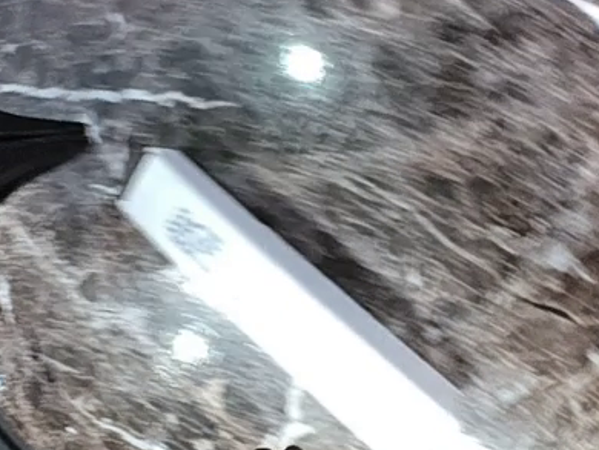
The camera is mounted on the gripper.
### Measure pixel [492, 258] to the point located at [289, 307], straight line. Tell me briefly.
That's roughly 72mm.

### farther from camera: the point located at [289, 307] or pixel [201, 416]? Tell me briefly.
Pixel [201, 416] is more distant.

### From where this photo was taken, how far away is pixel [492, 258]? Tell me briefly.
It's 175mm away.

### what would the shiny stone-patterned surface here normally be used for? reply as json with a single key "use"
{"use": "putting things on, like a table or countertop"}

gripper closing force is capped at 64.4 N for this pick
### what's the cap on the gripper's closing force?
64.4 N

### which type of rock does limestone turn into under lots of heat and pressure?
marble

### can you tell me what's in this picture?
it's a blurry close-up of a long white box-like object lying on a glossy brown and grey marble-patterned surface, with a dark pointed tip poking in from the left.

